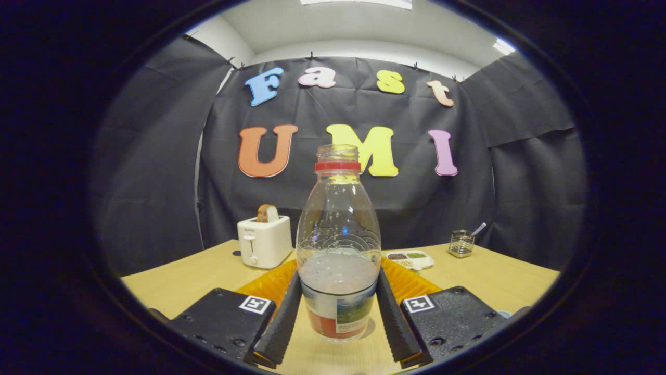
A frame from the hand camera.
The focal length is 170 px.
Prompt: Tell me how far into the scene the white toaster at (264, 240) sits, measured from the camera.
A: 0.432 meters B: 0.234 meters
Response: A

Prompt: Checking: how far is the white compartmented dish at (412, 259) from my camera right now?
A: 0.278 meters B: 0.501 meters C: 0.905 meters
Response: B

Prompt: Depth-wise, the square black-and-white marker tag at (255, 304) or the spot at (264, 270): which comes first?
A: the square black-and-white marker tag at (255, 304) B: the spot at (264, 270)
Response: A

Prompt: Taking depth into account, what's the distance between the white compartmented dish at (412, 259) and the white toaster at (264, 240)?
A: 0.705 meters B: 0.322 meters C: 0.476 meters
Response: C

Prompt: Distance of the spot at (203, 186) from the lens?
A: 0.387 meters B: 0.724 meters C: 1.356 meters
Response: B

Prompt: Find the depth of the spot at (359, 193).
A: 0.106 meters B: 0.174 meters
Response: A

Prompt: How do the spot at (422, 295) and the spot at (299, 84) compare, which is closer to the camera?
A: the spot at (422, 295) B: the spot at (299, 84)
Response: A

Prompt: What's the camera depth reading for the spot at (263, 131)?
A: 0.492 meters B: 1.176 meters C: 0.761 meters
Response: C

